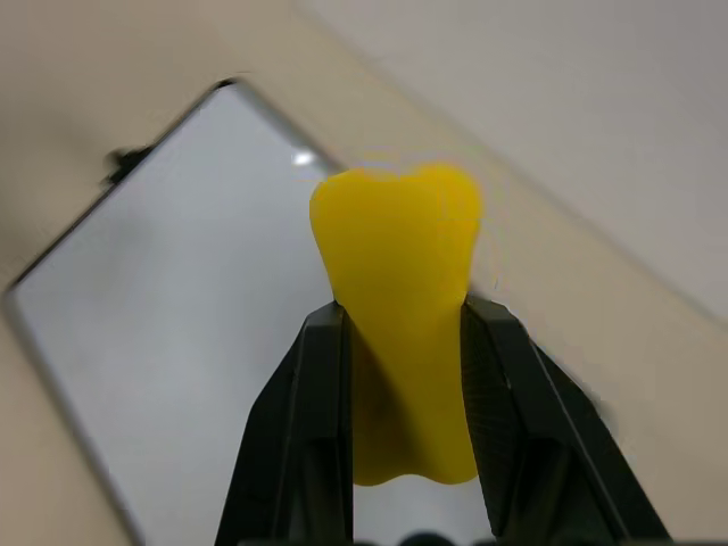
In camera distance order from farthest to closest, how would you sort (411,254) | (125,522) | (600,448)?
1. (125,522)
2. (411,254)
3. (600,448)

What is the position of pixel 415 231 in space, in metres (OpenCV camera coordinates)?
(0.011, -0.008, 0.086)

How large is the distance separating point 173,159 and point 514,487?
0.815 feet

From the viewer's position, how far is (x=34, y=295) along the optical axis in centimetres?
25.7

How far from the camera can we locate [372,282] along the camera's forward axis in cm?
8.8

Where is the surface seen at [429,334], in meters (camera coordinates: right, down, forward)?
(0.014, 0.012, 0.090)

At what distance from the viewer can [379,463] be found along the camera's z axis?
0.308ft

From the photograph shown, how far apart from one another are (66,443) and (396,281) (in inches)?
8.94

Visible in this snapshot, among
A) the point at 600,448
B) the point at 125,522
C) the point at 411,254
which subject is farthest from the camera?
the point at 125,522

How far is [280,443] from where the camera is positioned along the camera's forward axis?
0.203 feet

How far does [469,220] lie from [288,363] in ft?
0.146

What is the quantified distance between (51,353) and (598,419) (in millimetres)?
276

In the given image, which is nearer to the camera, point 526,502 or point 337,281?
point 526,502

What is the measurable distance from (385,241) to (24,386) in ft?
0.812

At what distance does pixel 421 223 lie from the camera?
0.086 m

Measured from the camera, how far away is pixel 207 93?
262 mm

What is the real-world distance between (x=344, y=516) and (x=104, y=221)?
0.818 ft

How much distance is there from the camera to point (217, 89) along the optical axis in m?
0.261

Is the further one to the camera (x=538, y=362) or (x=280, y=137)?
(x=280, y=137)

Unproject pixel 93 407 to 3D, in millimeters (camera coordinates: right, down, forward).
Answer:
(-140, 71, 234)

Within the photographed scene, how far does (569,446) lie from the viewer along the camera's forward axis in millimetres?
60

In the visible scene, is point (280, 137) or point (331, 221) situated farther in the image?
point (280, 137)

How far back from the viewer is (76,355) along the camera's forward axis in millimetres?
243
